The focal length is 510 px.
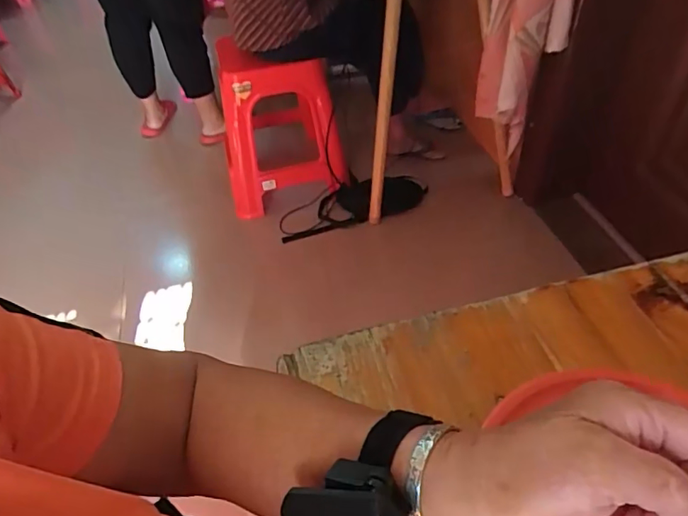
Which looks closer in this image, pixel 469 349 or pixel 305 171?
pixel 469 349

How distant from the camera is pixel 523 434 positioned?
227 mm

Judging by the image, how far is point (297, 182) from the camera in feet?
5.535

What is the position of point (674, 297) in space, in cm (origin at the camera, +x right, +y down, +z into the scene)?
(28.2, 3.4, 43.9)

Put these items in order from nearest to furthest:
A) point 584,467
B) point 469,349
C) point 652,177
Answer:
1. point 584,467
2. point 469,349
3. point 652,177

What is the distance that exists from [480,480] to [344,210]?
59.08 inches

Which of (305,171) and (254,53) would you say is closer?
(254,53)

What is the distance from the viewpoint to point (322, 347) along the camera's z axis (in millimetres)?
426

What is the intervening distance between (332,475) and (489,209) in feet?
5.208

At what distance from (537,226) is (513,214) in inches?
3.41

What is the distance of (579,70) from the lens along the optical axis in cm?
143.3

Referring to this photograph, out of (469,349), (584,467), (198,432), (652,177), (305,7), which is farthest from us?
(652,177)

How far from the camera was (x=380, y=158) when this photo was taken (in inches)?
60.22

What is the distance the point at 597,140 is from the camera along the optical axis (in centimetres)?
154.6

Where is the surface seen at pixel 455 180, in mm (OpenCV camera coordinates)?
(410, -288, 1899)

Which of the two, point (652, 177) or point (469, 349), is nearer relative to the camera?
point (469, 349)

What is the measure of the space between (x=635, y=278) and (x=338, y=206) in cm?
129.6

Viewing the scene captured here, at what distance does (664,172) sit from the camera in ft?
4.843

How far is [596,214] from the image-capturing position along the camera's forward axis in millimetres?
1622

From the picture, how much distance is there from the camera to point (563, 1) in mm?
1257

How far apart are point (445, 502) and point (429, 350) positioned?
185 mm

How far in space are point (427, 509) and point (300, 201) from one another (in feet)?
4.968

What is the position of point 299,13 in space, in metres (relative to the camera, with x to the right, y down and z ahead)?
(-0.116, -0.638, 1.340)
